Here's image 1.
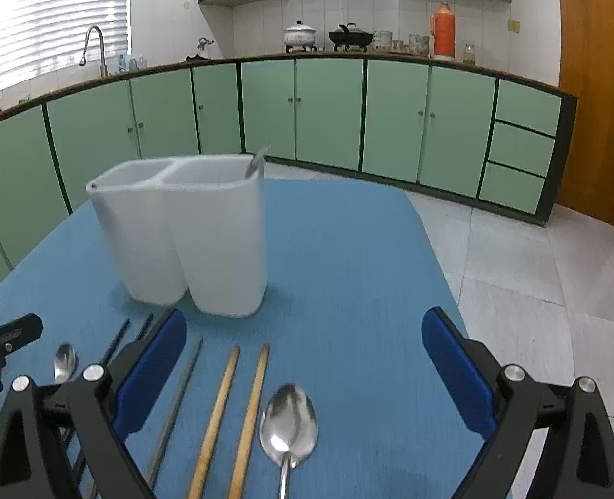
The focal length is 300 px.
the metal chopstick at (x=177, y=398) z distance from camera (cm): 17.8
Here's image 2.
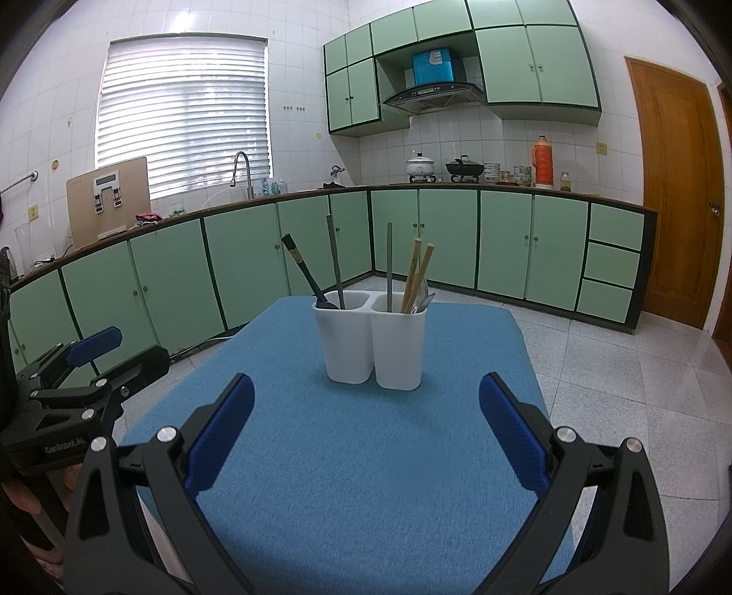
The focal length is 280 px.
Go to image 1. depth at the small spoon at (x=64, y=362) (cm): 17.7
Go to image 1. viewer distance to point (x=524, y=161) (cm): 121.5
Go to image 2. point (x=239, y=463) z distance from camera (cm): 26.5
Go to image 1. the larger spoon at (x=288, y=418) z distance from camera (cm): 16.2
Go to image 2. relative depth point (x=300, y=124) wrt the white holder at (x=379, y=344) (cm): 175.7
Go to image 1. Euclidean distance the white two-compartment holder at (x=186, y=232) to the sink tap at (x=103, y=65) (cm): 193.2
